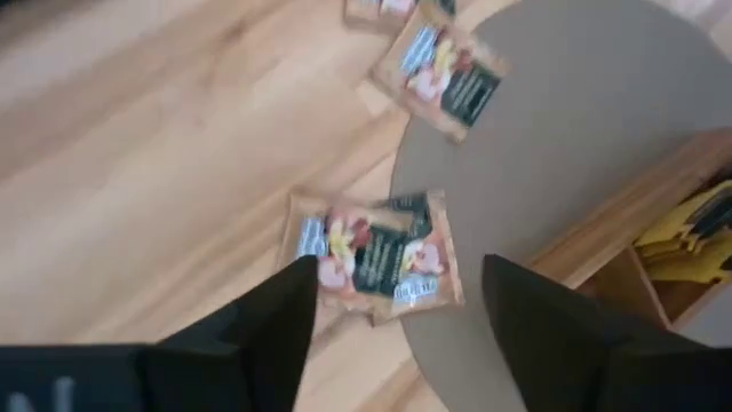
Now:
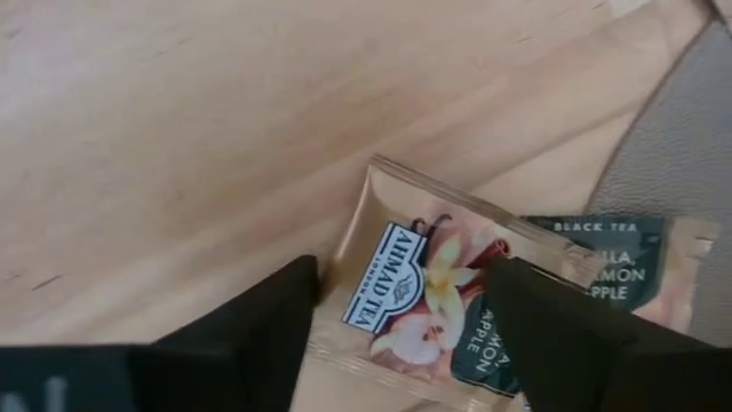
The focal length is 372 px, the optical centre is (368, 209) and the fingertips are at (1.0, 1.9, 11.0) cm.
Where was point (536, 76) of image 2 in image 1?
[349, 145]
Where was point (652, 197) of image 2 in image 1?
[414, 185]
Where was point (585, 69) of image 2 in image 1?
[368, 138]
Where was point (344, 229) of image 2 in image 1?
[285, 224]
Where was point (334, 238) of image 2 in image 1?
[282, 230]
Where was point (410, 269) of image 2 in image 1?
[319, 238]
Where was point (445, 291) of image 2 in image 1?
[341, 246]
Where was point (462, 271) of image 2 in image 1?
[347, 235]
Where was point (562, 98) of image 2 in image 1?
[363, 151]
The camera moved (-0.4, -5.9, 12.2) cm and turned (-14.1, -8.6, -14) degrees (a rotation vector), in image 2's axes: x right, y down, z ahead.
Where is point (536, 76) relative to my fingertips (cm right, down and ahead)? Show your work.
In image 1: (349, 145)
Lens distortion: small
Without the rotation = (349, 145) rotated by (14.1, 8.6, 14) degrees = (435, 49)
Shift in x = 435 - 536 = -101 px
Pixels from centre = 435 - 368 = 67 px
Depth = (focal length × move right - pixels from centre × move ahead) / shift = (372 × (-0.4) - 67 × 12.2) / (-101) = (-148.8 - 817.4) / (-101) = -966.2 / (-101) = 9.6 cm
Right of the camera = (x - centre x) × depth / focal length = (536 - 368) × 9.6 / 372 = 4.3 cm
Down from the camera = (y - centre y) × depth / focal length = (76 - 209) × 9.6 / 372 = -3.4 cm
From the fingertips = (right, down, depth) - fingertips = (4.3, -3.4, 9.6) - (1.0, 1.9, 11.0) = (3.3, -5.3, -1.4) cm
Between the fingers? no
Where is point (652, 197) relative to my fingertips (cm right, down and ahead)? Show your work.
In image 1: (414, 185)
Lens distortion: small
Without the rotation = (414, 185) rotated by (14.1, 8.6, 14) degrees = (492, 108)
Shift in x = 492 - 652 = -160 px
Pixels from centre = 492 - 368 = 124 px
Depth = (focal length × move right - pixels from centre × move ahead) / shift = (372 × (-0.4) - 124 × 12.2) / (-160) = (-148.8 - 1512.8) / (-160) = -1661.6 / (-160) = 10.4 cm
Right of the camera ≈ 8.1 cm
Down from the camera ≈ -0.3 cm
From the fingertips = (right, down, depth) - fingertips = (8.1, -0.3, 10.4) - (1.0, 1.9, 11.0) = (7.1, -2.2, -0.6) cm
Between the fingers? no
